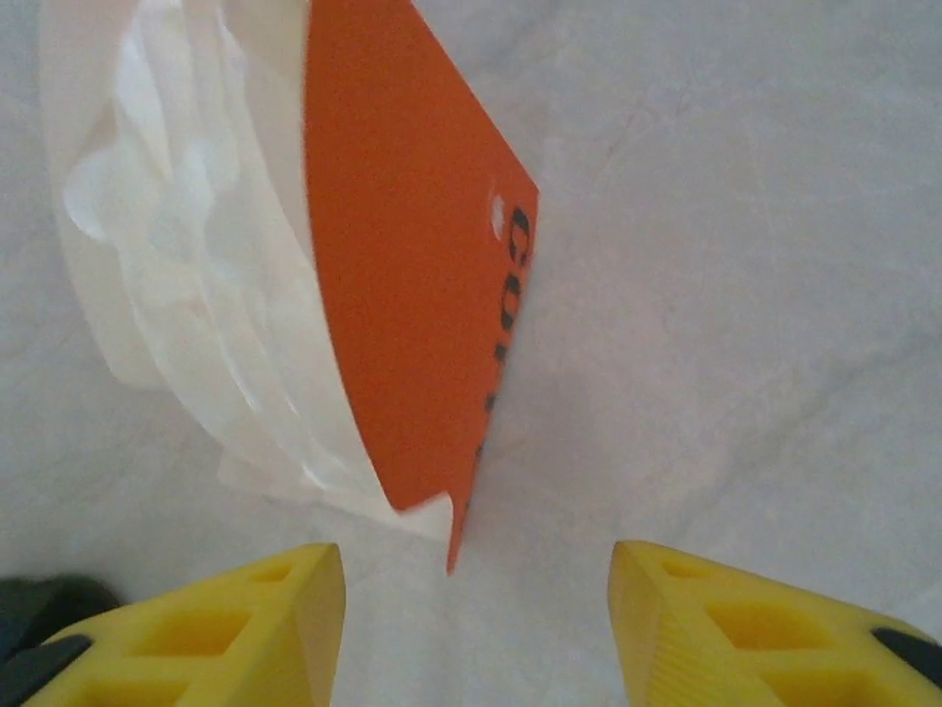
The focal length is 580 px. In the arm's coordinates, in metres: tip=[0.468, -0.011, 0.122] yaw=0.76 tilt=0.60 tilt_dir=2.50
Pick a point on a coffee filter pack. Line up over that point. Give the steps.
Coffee filter pack: at (414, 282)
Spot straight below the gripper: (508, 499)
Error right in the picture ~ -0.011 m
Error up in the picture ~ 0.051 m
Picture right, in the arm's axes = (cos(yaw), sin(yaw)) = (cos(0.76), sin(0.76)) = (0.725, 0.689)
Picture up, in the arm's axes = (-sin(yaw), cos(yaw)) = (-0.689, 0.725)
Move = error right * picture right + error up * picture up = -0.011 * (0.725, 0.689) + 0.051 * (-0.689, 0.725) = (-0.043, 0.029) m
Goal = tip + move = (0.468, -0.011) + (-0.043, 0.029) = (0.425, 0.018) m
Distance to move = sqrt((-0.043)**2 + 0.029**2) = 0.052 m
Lined up to begin with (within 0.02 m)? 0.052 >= 0.02, so no
